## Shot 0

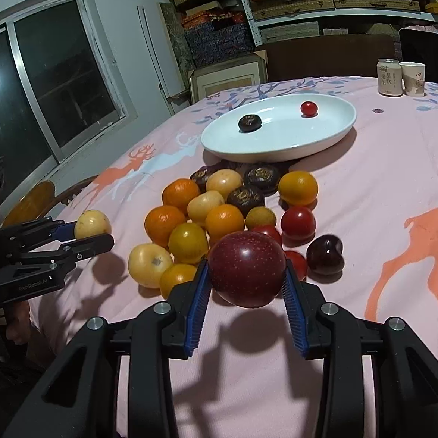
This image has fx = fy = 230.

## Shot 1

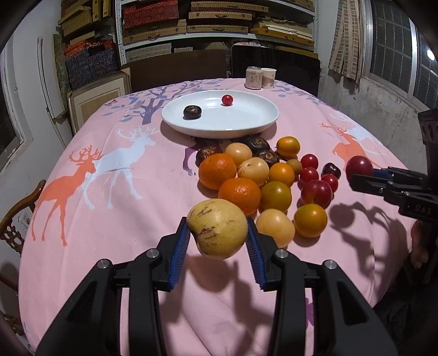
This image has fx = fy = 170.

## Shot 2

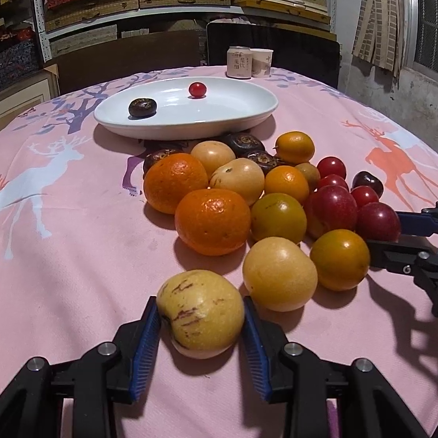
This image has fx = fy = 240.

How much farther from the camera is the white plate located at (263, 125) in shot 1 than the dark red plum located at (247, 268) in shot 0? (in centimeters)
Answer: 17.0
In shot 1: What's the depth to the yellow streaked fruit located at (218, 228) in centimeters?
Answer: 9.3
